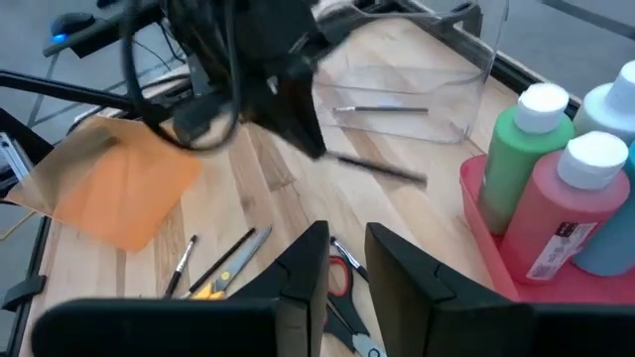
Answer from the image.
[request] Which of the white cap at x=593, y=157 or the blue bottle at x=605, y=259 survives longer if the picture is cropped upward from its bottom? Return JSON.
[reply] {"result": "the white cap"}
[request] A helper must lay a rope straight from the camera to one object. Which requires the shortest rope, the white cap at x=593, y=157 or the blue bottle at x=605, y=259? Return JSON.
[reply] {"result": "the white cap"}
[request] If one sentence says the white cap at x=593, y=157 is not left of centre and another says the white cap at x=593, y=157 is not right of centre, which sentence is wrong, the first or the second? Return JSON.
[reply] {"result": "the second"}
[request] When a scanner sweeps this picture from top to bottom, does it reach the blue bottle at x=605, y=259 earlier than the white cap at x=593, y=157? Return JSON.
[reply] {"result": "no"}
[request] Does a rightward nudge carry the blue bottle at x=605, y=259 away from the centre or toward the centre of the image? Return JSON.
[reply] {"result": "away from the centre"}
